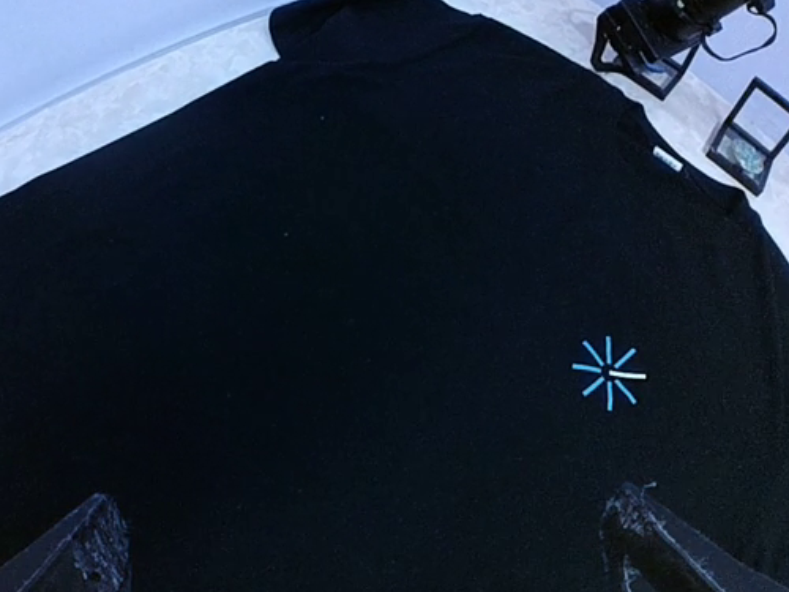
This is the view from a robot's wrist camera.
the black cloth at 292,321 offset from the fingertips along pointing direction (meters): 0.22
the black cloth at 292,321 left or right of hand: left
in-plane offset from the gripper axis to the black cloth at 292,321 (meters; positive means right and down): [-0.04, 0.10]
